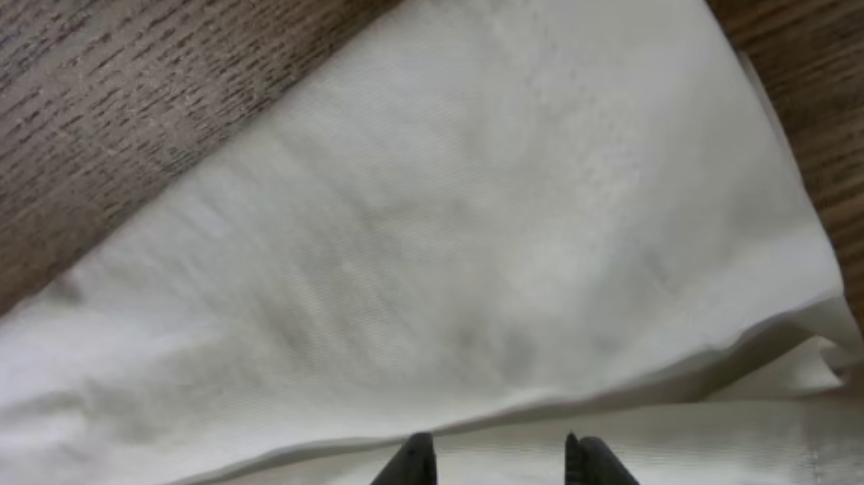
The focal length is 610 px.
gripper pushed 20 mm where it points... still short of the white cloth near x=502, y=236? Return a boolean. True
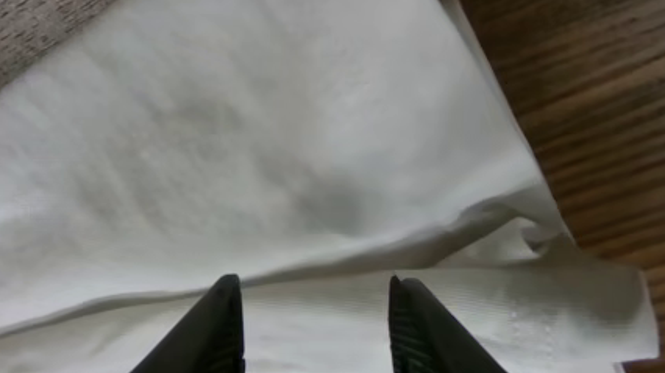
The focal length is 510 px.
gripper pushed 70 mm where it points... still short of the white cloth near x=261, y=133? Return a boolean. False
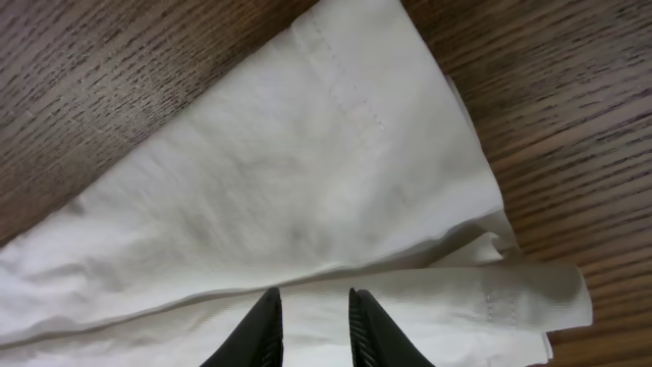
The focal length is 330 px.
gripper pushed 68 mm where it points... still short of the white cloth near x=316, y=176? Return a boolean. False
